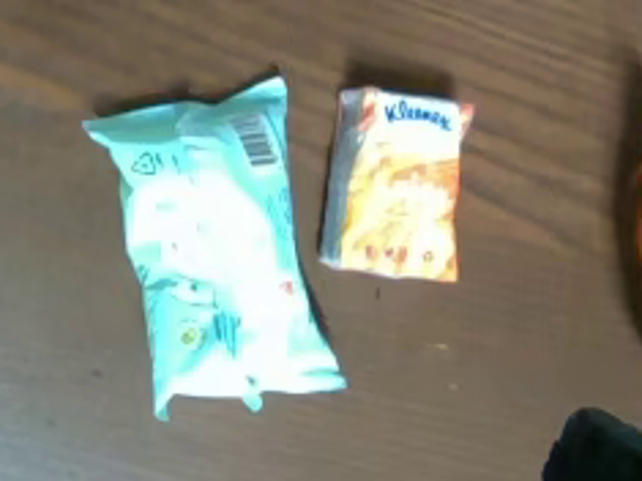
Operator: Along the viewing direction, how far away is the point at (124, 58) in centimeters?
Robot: 35.1 centimetres
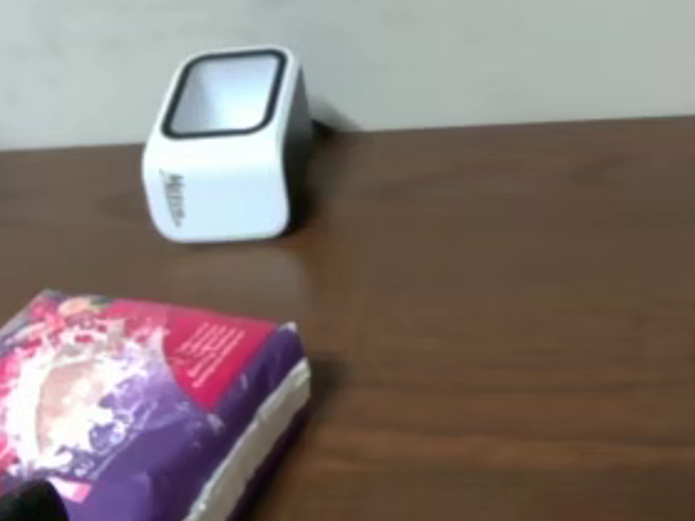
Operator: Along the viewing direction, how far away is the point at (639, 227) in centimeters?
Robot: 44.5 centimetres
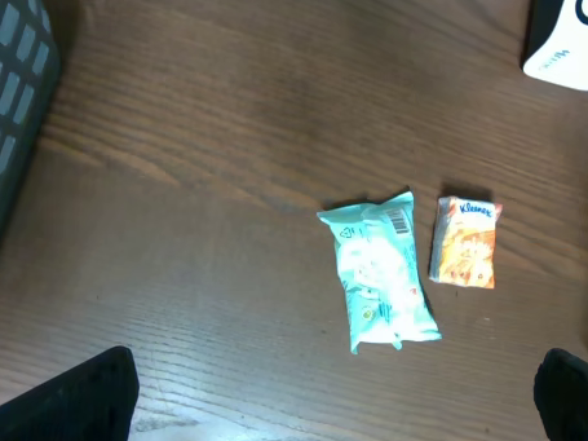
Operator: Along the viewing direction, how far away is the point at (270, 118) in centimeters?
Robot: 36.3 centimetres
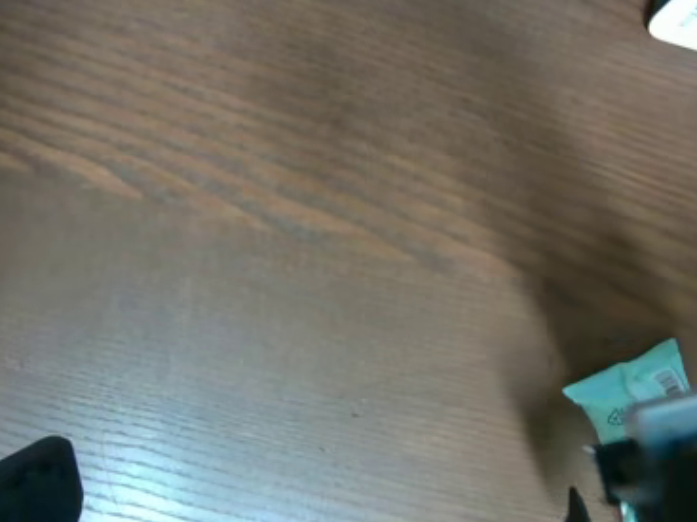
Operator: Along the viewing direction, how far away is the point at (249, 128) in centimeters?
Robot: 35.9 centimetres
